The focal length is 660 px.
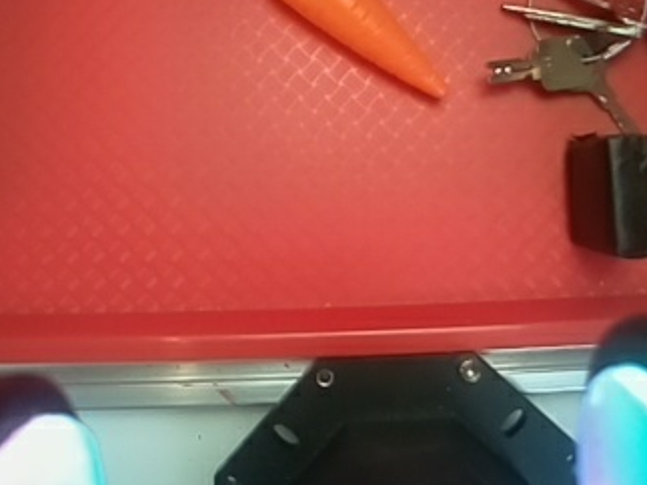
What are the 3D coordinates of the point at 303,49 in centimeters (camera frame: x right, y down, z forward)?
(-0.9, -8.4, 28.2)

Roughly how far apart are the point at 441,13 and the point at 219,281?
152 millimetres

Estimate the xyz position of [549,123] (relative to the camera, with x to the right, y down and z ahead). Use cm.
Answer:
(9.9, -5.2, 28.3)

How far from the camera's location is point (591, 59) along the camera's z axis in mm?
273

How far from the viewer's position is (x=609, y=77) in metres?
0.282

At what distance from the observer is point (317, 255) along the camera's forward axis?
28.6 cm

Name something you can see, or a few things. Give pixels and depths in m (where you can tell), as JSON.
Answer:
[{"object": "red tray", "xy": [61, 193], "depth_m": 0.284}, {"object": "black box", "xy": [619, 193], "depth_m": 0.235}, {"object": "ring", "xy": [569, 37]}]

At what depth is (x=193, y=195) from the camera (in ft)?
0.934

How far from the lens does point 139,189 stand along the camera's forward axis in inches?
11.20

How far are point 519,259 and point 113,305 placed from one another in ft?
0.577

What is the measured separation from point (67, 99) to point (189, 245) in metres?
0.083

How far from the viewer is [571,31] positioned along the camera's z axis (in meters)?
0.280

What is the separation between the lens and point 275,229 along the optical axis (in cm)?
28.5

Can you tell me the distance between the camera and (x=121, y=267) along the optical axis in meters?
0.286

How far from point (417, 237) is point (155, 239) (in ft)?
0.368
